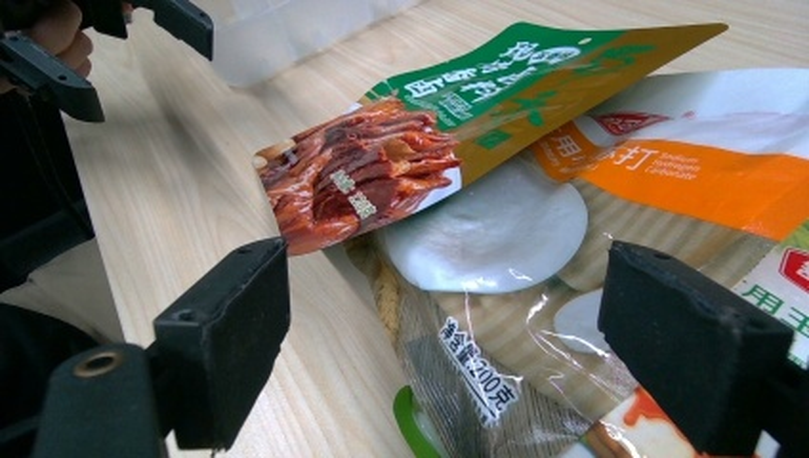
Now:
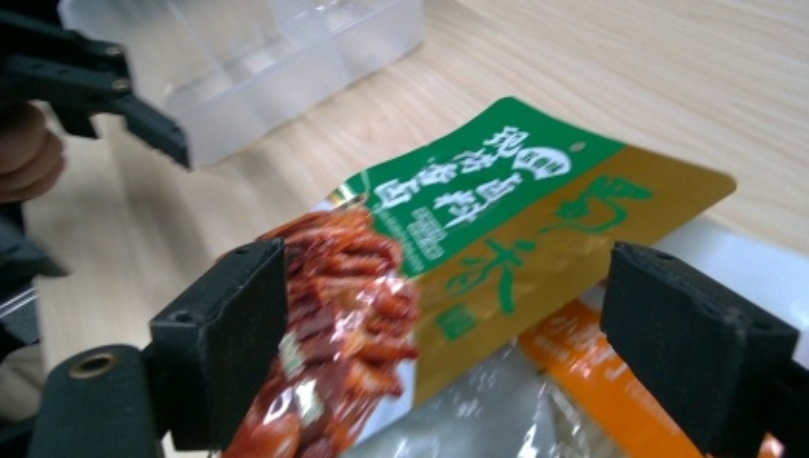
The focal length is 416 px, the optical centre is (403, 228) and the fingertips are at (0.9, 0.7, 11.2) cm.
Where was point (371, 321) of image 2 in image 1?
[413, 155]
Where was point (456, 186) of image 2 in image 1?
[478, 79]
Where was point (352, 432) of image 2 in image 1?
[408, 209]
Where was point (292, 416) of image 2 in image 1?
[350, 217]
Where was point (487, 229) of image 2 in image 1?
[510, 95]
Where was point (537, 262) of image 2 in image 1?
[559, 98]
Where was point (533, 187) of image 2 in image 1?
[548, 68]
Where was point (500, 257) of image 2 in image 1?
[525, 105]
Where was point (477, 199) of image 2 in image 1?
[498, 85]
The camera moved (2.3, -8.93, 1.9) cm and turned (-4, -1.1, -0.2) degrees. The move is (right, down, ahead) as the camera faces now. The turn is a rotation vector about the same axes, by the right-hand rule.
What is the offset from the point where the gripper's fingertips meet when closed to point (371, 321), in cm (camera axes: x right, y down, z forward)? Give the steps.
Match in image 1: (413, 155)
Lens distortion: small
Without the rotation = (413, 155) rotated by (4, 1.1, 0.2) degrees = (422, 125)
Parallax in y = 125 - 321 = -196 px
Pixels from centre = 125 - 228 = -103 px
Depth = (focal length * move down - pixels from centre * move ahead) / parallax = (416 * (-8.93) - (-103) * 1.9) / (-196) = (-3714.88 - (-195.7)) / (-196) = -3519.18 / (-196) = 18.0 cm
Right of the camera = (x - centre x) * depth / focal length = (371 - 403) * 18.0 / 416 = -1.4 cm
Down from the camera = (y - centre y) * depth / focal length = (321 - 228) * 18.0 / 416 = 4.0 cm
From the fingertips = (right, down, depth) - fingertips = (-1.4, 4.0, 18.0) - (0.9, 0.7, 11.2) = (-2.3, 3.3, 6.8) cm
If I closed now, would that point be between the fingertips? no
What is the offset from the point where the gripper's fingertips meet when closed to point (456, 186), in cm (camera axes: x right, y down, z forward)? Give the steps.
Match in image 1: (478, 79)
Lens distortion: small
Without the rotation = (478, 79) rotated by (4, 1.1, 0.2) degrees = (489, 45)
Parallax in y = 45 - 186 = -141 px
Pixels from centre = 45 - 228 = -183 px
Depth = (focal length * move down - pixels from centre * move ahead) / parallax = (416 * (-8.93) - (-183) * 1.9) / (-141) = (-3714.88 - (-347.7)) / (-141) = -3367.18 / (-141) = 23.9 cm
Right of the camera = (x - centre x) * depth / focal length = (456 - 403) * 23.9 / 416 = 3.0 cm
Down from the camera = (y - centre y) * depth / focal length = (186 - 228) * 23.9 / 416 = -2.4 cm
From the fingertips = (right, down, depth) - fingertips = (3.0, -2.4, 23.9) - (0.9, 0.7, 11.2) = (2.1, -3.1, 12.7) cm
If I closed now, would that point be between the fingertips? no
